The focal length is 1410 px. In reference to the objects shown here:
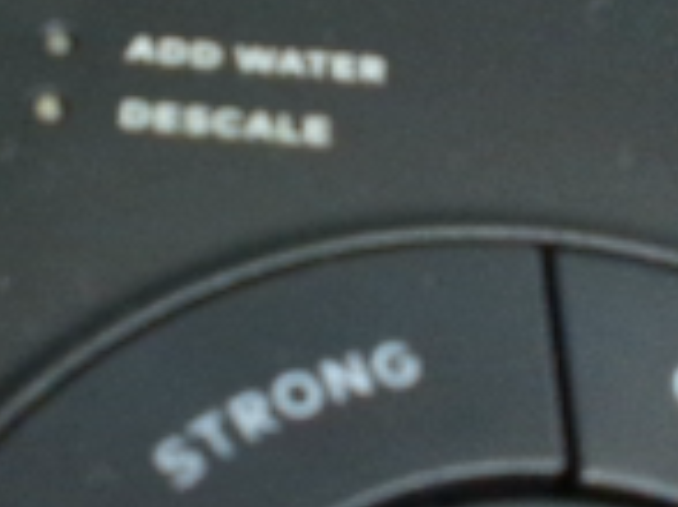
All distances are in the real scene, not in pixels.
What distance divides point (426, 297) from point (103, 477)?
1.9cm

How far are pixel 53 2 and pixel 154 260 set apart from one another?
0.018 meters

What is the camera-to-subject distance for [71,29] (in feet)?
0.258

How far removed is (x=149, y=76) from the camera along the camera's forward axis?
7.8 centimetres

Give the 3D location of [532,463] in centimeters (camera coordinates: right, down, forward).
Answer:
(0.9, 1.0, 6.8)

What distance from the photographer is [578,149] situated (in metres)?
0.079

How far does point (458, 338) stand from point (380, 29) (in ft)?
0.068

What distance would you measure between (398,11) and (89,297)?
0.087 feet

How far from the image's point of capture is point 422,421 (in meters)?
0.068

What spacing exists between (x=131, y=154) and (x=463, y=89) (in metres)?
0.019

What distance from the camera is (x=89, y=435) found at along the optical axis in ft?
0.214

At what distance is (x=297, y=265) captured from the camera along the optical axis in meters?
0.073

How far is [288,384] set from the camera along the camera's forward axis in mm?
68

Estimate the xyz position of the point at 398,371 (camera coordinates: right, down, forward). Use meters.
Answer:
(0.003, 0.006, 0.069)

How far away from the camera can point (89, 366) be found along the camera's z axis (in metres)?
0.067

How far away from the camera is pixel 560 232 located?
0.076 metres

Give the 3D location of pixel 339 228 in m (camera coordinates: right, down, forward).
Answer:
(0.000, -0.001, 0.074)
